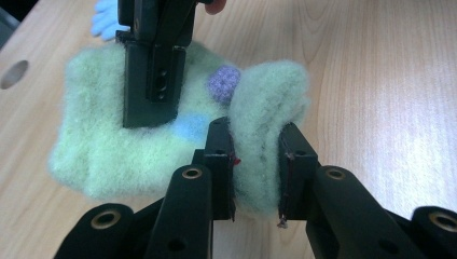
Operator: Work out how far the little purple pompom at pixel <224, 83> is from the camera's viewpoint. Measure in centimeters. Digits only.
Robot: 9.1
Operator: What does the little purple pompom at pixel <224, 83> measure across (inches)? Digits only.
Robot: 0.4
